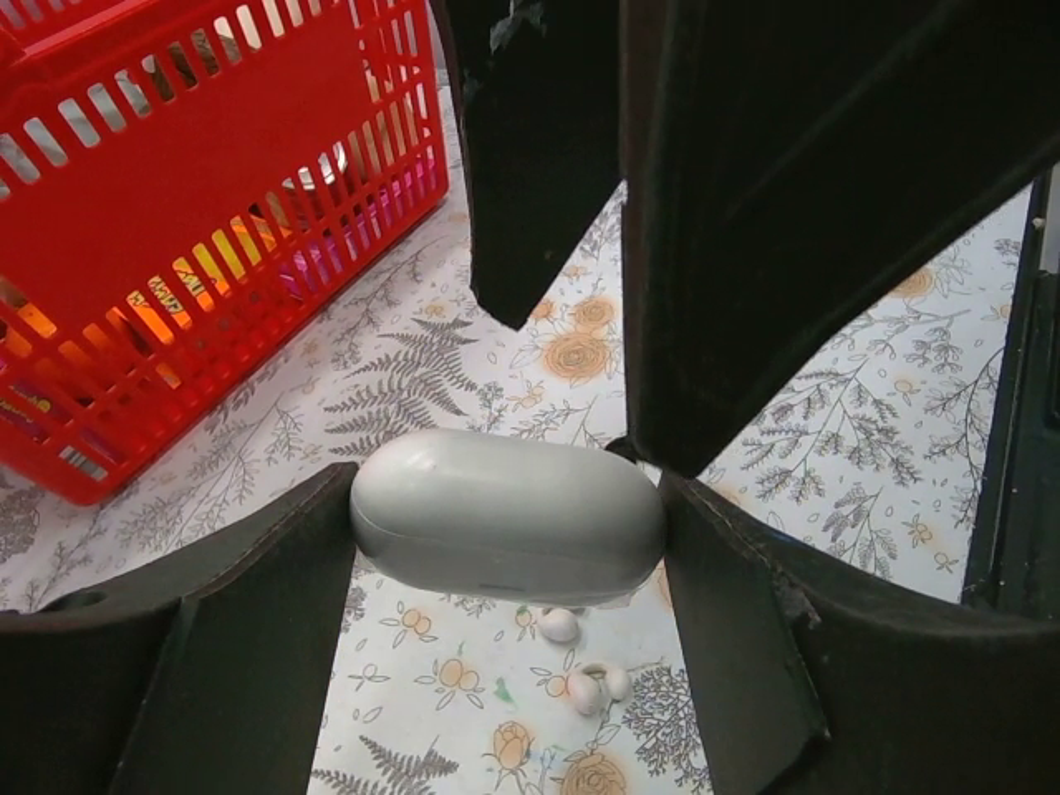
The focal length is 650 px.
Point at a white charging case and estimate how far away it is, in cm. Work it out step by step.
Position in the image: (461, 512)
Edge pixels: (352, 498), (662, 537)
Apparent size = √((662 - 352)² + (537 - 498)²) = 312 px
Actual size ≈ 6.2 cm
Depth = focal length · actual size / apparent size = 650 · 6.2 / 312 = 12.9 cm
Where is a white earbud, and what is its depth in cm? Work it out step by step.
Position in the image: (593, 683)
Edge pixels: (572, 698), (625, 671)
Apparent size = √((625 - 572)² + (698 - 671)²) = 59 px
Actual size ≈ 2.7 cm
Depth = focal length · actual size / apparent size = 650 · 2.7 / 59 = 29.7 cm
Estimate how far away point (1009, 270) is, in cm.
41.4
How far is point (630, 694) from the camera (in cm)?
29.1
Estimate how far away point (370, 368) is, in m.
0.46
